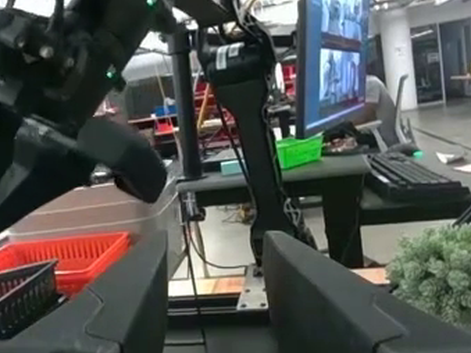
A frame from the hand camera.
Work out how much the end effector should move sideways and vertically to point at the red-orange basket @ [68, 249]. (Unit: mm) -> 132 millimetres left / 199 millimetres down
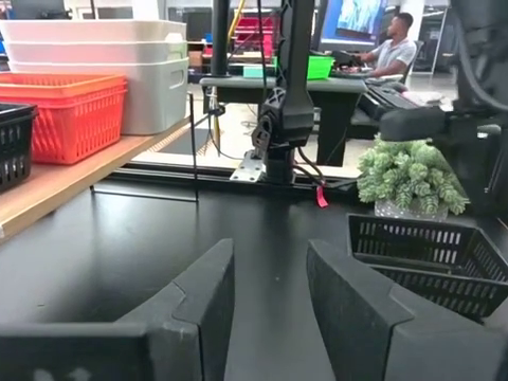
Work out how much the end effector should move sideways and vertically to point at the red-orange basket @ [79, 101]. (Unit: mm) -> 153 millimetres left / 30 millimetres up
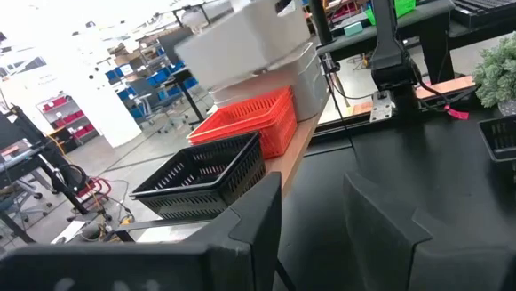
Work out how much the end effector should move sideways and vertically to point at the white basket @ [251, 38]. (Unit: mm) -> 61 millimetres left / 42 millimetres up
